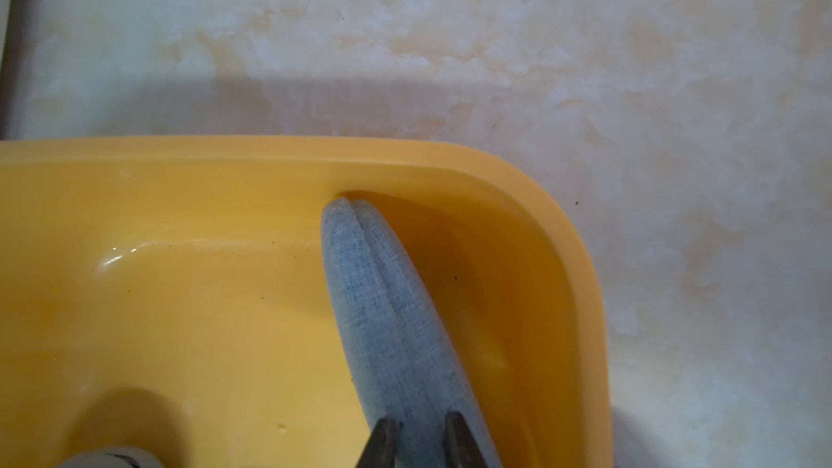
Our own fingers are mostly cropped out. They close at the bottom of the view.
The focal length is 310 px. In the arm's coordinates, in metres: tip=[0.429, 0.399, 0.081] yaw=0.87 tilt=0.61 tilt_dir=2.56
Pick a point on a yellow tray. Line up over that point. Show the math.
Yellow tray: at (161, 340)
Going straight down, the gripper lands at: (425, 431)
Gap right in the image ≈ -0.142 m
Gap up in the image ≈ 0.018 m
Image right, in the arm's axes = (cos(yaw), sin(yaw)) = (cos(0.87), sin(0.87)) = (0.645, 0.764)
Image up, in the arm's axes = (-sin(yaw), cos(yaw)) = (-0.764, 0.645)
Move = gap right · image right + gap up · image up = -0.142 · (0.645, 0.764) + 0.018 · (-0.764, 0.645) = (-0.105, -0.097) m
Target = tip + move = (0.429, 0.399) + (-0.105, -0.097) = (0.324, 0.302) m
Distance to move = √((-0.105)² + (-0.097)²) = 0.143 m
Already lined up (within 0.02 m)? 0.143 ≥ 0.02, so no
